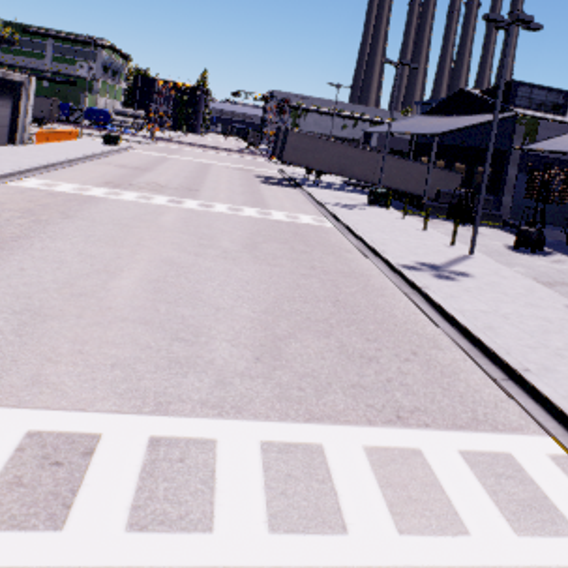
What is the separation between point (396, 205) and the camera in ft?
165

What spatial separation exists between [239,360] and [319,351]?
5.72 feet

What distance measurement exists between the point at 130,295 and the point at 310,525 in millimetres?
8320

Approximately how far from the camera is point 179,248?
1930cm

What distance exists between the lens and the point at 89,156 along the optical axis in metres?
44.1

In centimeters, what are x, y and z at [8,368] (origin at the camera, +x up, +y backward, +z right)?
(-113, -972, -395)

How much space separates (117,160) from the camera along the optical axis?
153 ft

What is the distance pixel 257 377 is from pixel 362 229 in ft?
58.7

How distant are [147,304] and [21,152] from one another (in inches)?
1172

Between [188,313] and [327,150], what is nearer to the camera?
[188,313]

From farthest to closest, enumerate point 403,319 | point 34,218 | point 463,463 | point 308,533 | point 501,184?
point 501,184, point 34,218, point 403,319, point 463,463, point 308,533

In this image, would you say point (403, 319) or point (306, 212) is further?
point (306, 212)

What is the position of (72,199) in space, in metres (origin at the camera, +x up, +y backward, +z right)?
(3.65, -25.58, -8.46)

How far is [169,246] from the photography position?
19.4 metres

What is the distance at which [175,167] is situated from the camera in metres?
48.0

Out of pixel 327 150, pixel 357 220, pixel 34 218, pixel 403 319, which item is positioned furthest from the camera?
pixel 327 150

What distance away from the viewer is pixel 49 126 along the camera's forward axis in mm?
75777

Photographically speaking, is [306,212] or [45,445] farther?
[306,212]

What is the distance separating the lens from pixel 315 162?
47.5 m

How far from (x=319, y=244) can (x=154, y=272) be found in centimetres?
884

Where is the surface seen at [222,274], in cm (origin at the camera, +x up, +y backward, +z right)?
(37, -1682, -157)

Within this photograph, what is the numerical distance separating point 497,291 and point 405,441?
10.8 meters

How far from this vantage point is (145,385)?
31.7ft
